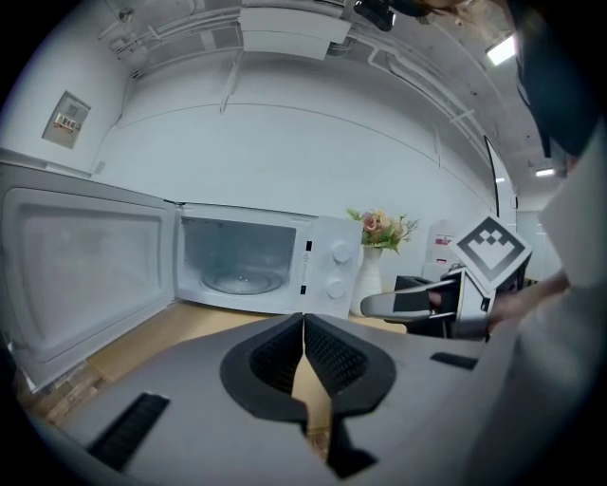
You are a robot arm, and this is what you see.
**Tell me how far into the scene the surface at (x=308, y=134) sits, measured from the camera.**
109.7 centimetres

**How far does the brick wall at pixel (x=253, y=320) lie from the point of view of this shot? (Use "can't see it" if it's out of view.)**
can't see it

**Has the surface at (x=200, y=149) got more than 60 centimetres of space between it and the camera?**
yep

